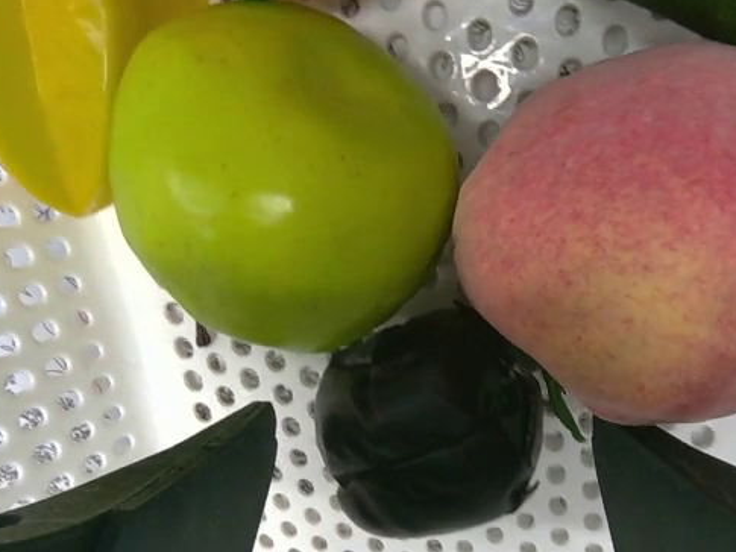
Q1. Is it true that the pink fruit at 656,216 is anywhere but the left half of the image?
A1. Yes

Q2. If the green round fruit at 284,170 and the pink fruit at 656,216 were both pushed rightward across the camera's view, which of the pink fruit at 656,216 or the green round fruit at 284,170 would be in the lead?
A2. The pink fruit

